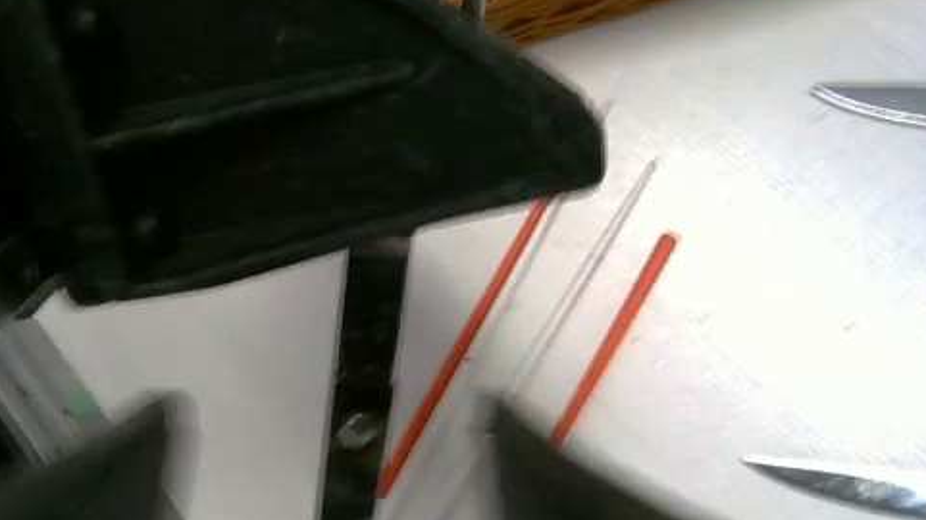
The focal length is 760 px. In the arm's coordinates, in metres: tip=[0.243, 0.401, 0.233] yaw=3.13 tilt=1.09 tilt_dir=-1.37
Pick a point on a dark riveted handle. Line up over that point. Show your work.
Dark riveted handle: pixel (359, 488)
Spot straight below the gripper: (330, 409)
Error right in the picture ≈ 0.001 m
Error up in the picture ≈ -0.016 m
Picture right, in the arm's axes = (cos(yaw), sin(yaw)) = (cos(3.13), sin(3.13)) = (-1.000, 0.012)
Picture up, in the arm's axes = (-sin(yaw), cos(yaw)) = (-0.012, -1.000)
Move = error right * picture right + error up * picture up = 0.001 * (-1.000, 0.012) + (-0.016) * (-0.012, -1.000) = (-0.001, 0.016) m
Target = tip + move = (0.243, 0.401) + (-0.001, 0.016) = (0.242, 0.417) m
Length of the move = sqrt((-0.001)^2 + 0.016^2) = 0.016 m
Already lined up (within 0.02 m)? 0.016 < 0.02, so yes
